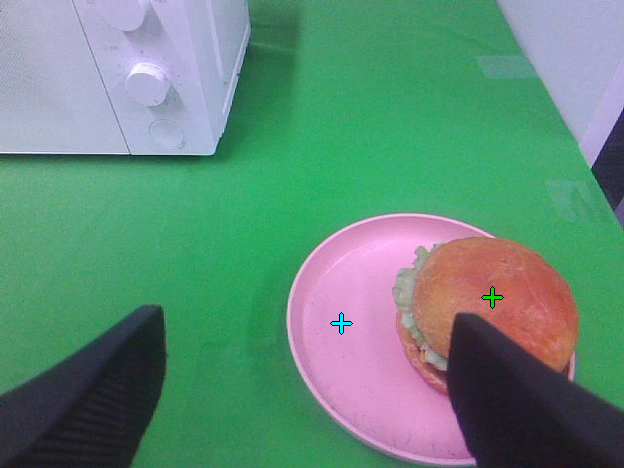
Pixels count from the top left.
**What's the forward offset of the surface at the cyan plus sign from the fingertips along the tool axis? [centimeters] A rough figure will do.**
About 23 cm.

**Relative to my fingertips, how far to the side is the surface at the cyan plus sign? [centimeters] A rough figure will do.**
My estimate is 3 cm right.

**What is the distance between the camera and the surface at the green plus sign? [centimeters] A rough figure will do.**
It's roughly 28 cm from the lens.

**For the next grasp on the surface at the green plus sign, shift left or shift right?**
right

